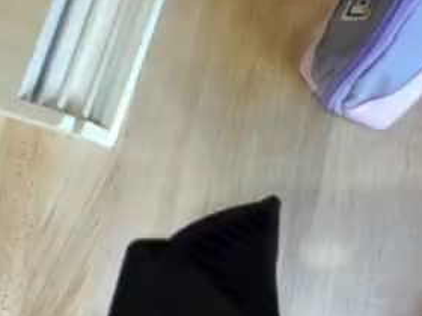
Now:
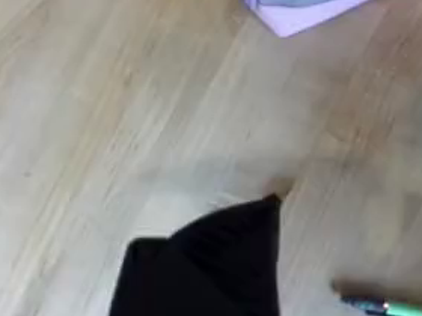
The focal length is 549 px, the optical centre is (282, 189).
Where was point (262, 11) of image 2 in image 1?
[352, 113]
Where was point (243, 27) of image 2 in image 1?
[333, 134]
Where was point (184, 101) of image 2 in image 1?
[294, 236]
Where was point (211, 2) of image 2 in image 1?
[288, 115]
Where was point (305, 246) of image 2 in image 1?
out of view
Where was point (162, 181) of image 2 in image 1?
out of view
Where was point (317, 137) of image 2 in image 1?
out of view
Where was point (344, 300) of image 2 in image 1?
out of view
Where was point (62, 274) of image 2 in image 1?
out of view
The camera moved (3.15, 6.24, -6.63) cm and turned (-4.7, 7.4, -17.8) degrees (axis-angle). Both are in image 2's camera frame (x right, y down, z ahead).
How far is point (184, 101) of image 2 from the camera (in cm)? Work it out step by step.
Same point in image 1: (294, 236)
Lens distortion: small
Corrected for the turn = (294, 236) rotated by (4.7, -7.4, 17.8) degrees = (216, 182)
Disparity in y = 182 − 101 = 81 px
Pixels from centre = 182 − 189 = -7 px
Depth = (focal length × move down − pixels from centre × move ahead) ÷ disparity = (549 × 6.24 − (-7) × (-6.63)) ÷ 81 = (3425.76 − 46.41) ÷ 81 = 3379.35 ÷ 81 = 41.7 cm
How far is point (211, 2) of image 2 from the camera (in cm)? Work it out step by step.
Same point in image 1: (288, 115)
Lens distortion: small
Corrected for the turn = (288, 115) rotated by (4.7, -7.4, 17.8) degrees = (247, 63)
Disparity in y = 63 − 2 = 61 px
Pixels from centre = 63 − 189 = -126 px
Depth = (focal length × move down − pixels from centre × move ahead) ÷ disparity = (549 × 6.24 − (-126) × (-6.63)) ÷ 61 = (3425.76 − 835.38) ÷ 61 = 2590.38 ÷ 61 = 42.5 cm
